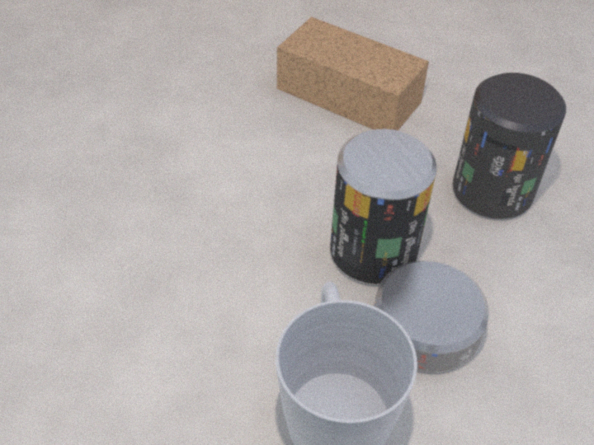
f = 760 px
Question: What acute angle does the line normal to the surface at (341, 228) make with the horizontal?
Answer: 0°

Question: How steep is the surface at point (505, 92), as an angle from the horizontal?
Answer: 0°

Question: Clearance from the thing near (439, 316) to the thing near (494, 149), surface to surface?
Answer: 3.5 inches

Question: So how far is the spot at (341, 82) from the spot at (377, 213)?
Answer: 8.6 inches

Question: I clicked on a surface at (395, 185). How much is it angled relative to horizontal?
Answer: 0°

